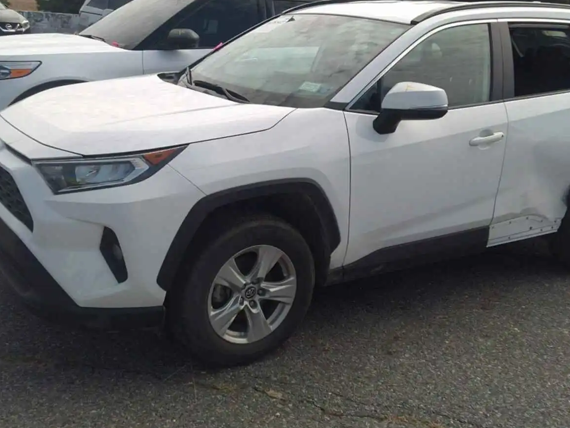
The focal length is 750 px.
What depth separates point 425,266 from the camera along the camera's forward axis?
200 inches

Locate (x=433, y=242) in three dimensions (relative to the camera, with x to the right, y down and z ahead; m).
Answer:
(0.80, 0.15, 4.08)

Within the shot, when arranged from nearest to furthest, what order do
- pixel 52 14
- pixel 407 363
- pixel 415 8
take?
pixel 407 363
pixel 415 8
pixel 52 14

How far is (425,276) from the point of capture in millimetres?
4905

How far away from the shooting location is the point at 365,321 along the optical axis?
417cm

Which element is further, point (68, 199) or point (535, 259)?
point (535, 259)

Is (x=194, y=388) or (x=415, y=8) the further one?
(x=415, y=8)

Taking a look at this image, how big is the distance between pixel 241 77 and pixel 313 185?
0.99 meters

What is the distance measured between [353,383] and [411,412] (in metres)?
0.32

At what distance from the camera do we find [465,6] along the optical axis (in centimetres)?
438

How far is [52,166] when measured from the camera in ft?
10.2

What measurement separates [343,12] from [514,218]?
160 centimetres

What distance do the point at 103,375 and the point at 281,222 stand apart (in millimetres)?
1071

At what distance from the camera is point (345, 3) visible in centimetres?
476

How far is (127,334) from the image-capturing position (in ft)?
12.5

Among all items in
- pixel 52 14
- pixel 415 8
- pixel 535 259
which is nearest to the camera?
pixel 415 8

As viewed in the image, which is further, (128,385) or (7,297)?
(7,297)

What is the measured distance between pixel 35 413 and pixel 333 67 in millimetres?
2233

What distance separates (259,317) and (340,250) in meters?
0.54

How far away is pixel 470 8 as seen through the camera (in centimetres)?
438

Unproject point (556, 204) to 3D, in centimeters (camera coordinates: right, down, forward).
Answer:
(167, -6, 469)

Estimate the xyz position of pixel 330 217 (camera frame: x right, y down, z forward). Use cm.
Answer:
(22, 2, 359)

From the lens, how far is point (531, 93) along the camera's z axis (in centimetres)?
445
